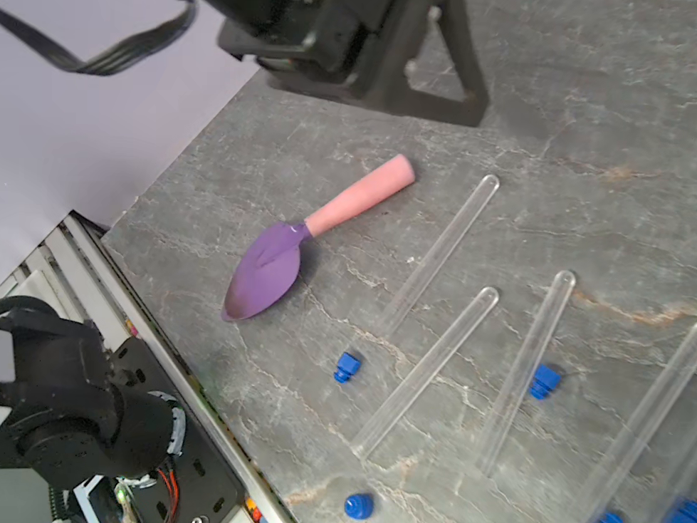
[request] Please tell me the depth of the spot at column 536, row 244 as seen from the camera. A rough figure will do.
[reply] Estimated at 36 centimeters.
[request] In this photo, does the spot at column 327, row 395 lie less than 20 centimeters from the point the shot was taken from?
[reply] no
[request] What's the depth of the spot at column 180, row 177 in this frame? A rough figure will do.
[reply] I'd say 57 centimeters.
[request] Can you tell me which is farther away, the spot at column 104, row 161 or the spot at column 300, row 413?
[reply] I'd go with the spot at column 104, row 161.
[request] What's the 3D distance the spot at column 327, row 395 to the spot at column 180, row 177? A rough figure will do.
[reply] Just about 32 centimeters.
